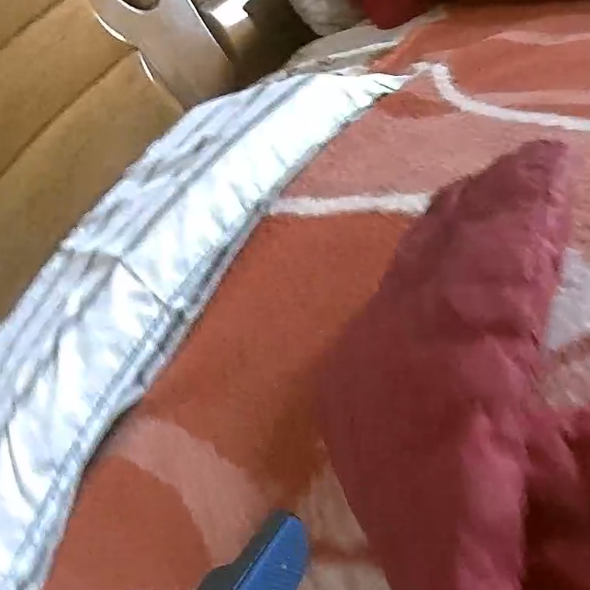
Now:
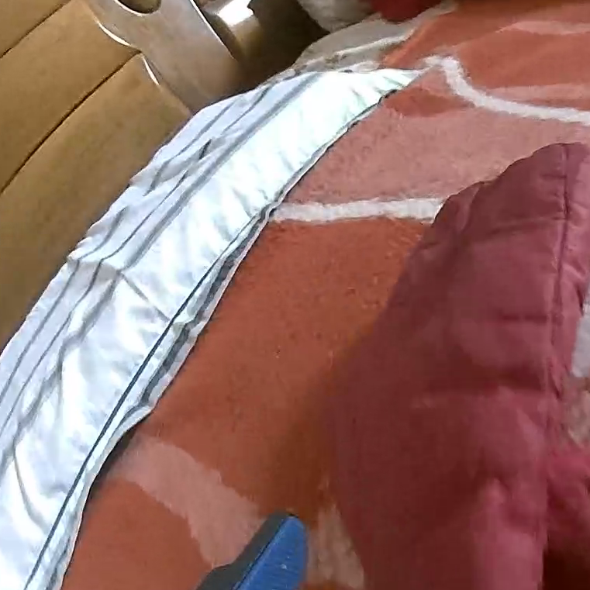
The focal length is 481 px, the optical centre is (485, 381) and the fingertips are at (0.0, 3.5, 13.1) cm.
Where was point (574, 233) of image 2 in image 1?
[552, 215]
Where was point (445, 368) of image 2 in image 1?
[431, 346]
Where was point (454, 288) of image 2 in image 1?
[440, 272]
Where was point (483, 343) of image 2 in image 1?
[467, 320]
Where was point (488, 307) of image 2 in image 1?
[471, 288]
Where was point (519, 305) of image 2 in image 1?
[500, 284]
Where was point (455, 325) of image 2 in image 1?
[441, 305]
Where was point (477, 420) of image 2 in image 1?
[461, 389]
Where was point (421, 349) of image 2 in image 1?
[409, 329]
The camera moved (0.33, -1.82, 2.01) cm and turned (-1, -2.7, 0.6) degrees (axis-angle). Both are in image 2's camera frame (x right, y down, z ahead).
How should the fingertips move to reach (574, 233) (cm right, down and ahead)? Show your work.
Same point in image 1: (552, 215)
Lens distortion: small
Without the rotation = (552, 215) rotated by (1, 2.7, -0.6) degrees = (574, 203)
Disparity in y = 203 - 233 = -30 px
Pixels from centre = 203 - 381 = -178 px
Depth = (focal length × move down - pixels from centre × move ahead) / disparity = (481 × (-1.82) - (-178) × 2.01) / (-30) = (-875.42 - (-357.78)) / (-30) = -517.64 / (-30) = 17.3 cm
Right of the camera ≈ 3.3 cm
Down from the camera ≈ -5.5 cm
From the fingertips = (right, down, depth) - fingertips = (3.3, -5.5, 17.3) - (0.0, 3.5, 13.1) = (3.3, -9.0, 4.2) cm
Would the fingertips close on that exact spot? no
